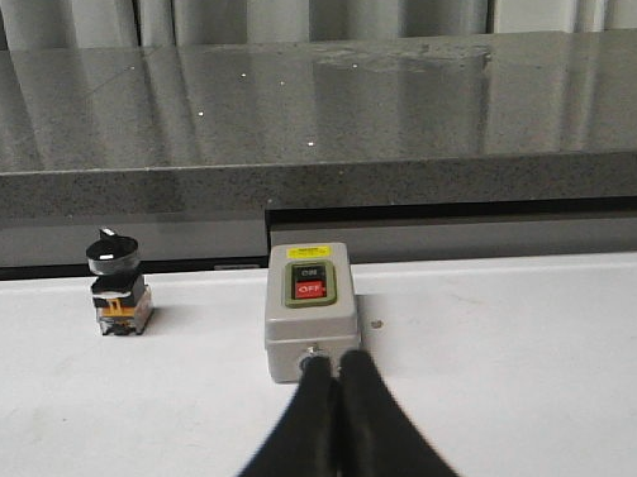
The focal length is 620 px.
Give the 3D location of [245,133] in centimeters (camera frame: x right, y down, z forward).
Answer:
(-6.8, -9.7, 57.7)

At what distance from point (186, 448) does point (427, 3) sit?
916mm

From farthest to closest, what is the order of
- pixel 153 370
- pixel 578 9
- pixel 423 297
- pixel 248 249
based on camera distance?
1. pixel 578 9
2. pixel 248 249
3. pixel 423 297
4. pixel 153 370

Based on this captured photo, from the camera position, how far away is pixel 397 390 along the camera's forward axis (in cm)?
39.0

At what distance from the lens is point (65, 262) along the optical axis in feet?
1.765

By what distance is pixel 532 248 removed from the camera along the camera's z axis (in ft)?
1.774

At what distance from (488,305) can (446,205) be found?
98 millimetres

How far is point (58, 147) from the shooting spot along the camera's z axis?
554 mm

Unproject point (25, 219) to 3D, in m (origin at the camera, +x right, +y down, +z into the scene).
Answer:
(-0.236, -0.015, 0.514)

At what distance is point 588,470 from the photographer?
0.327m

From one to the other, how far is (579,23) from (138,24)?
743mm

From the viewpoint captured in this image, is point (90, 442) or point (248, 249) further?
point (248, 249)

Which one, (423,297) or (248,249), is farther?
(248,249)

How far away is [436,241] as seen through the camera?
53.8 cm

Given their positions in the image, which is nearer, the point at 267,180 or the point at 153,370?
the point at 153,370

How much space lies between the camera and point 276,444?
82mm

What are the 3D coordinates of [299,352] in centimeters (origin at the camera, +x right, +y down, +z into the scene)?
(-1.2, 7.0, 38.7)

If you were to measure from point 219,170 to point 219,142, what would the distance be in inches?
2.75

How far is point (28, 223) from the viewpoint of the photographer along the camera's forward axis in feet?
1.692

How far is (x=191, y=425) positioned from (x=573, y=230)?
354 mm

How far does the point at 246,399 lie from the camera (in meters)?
0.389

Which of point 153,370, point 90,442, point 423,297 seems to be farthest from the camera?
point 423,297

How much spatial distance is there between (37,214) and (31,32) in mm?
689
